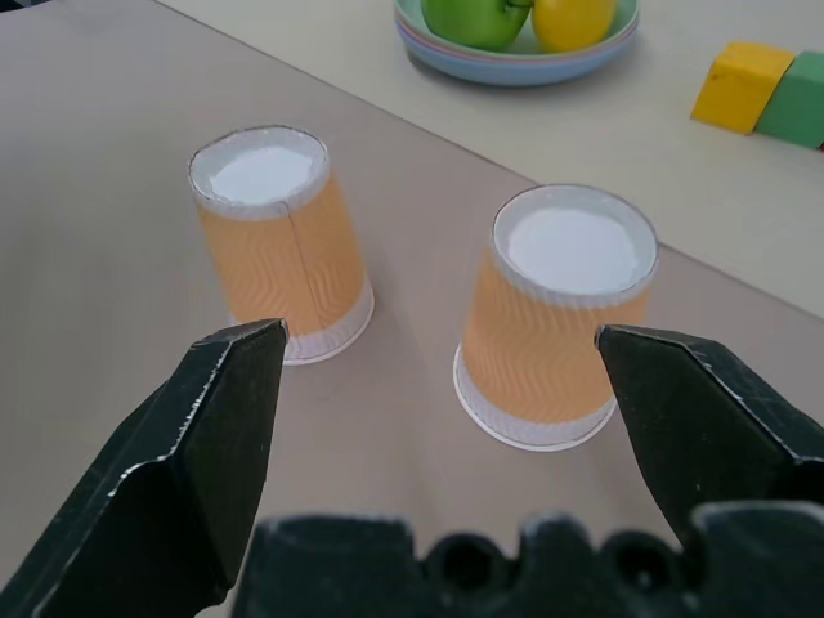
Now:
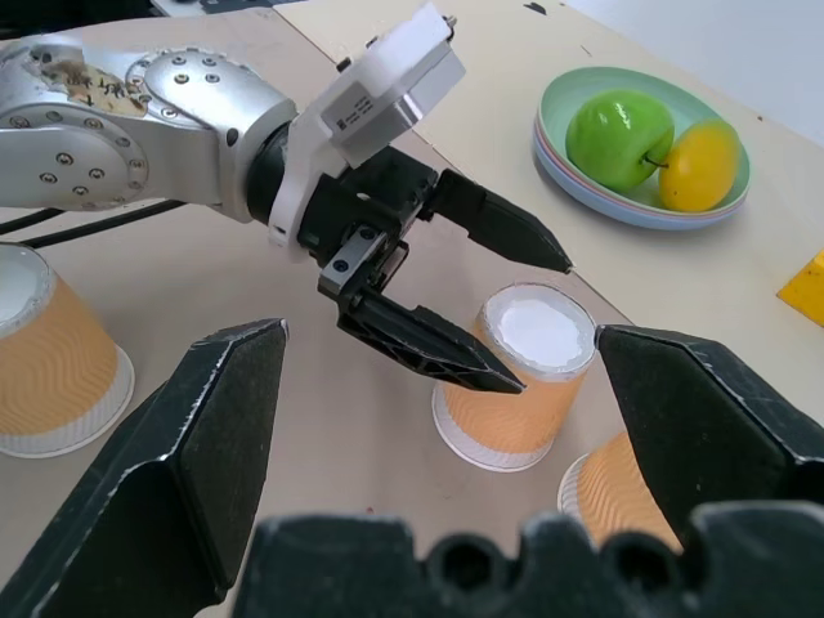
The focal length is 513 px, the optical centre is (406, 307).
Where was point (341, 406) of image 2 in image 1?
[207, 333]
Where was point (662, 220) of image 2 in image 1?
[547, 67]
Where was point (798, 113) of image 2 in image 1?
out of view
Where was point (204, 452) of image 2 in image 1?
on the gripper
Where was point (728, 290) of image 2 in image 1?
[639, 123]
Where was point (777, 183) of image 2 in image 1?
[682, 13]
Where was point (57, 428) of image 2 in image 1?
out of view
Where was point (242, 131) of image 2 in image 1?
out of view
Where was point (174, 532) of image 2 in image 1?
on the gripper
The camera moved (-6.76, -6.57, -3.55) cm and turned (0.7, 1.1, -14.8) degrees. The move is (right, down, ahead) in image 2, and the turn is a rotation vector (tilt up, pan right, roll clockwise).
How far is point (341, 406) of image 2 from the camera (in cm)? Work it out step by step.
Match in image 1: (207, 333)
Lens distortion: small
Corrected for the turn = (207, 333) rotated by (-0.7, -1.1, 14.8) degrees = (195, 286)
Parallax in x = 195 - 341 = -146 px
Pixels from centre = 195 - 406 = -211 px
Depth = (focal length * move right - pixels from centre * move ahead) / parallax = (513 * (-6.76) - (-211) * (-3.55)) / (-146) = (-3467.88 - 749.05) / (-146) = -4216.93 / (-146) = 28.9 cm
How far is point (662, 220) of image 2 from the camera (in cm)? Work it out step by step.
Match in image 1: (547, 67)
Lens distortion: small
Corrected for the turn = (547, 67) rotated by (-0.7, -1.1, 14.8) degrees = (591, 118)
Parallax in y = 118 - 220 = -102 px
Pixels from centre = 118 - 307 = -189 px
Depth = (focal length * move down - pixels from centre * move ahead) / parallax = (513 * (-6.57) - (-189) * (-3.55)) / (-102) = (-3370.41 - 670.95) / (-102) = -4041.36 / (-102) = 39.6 cm
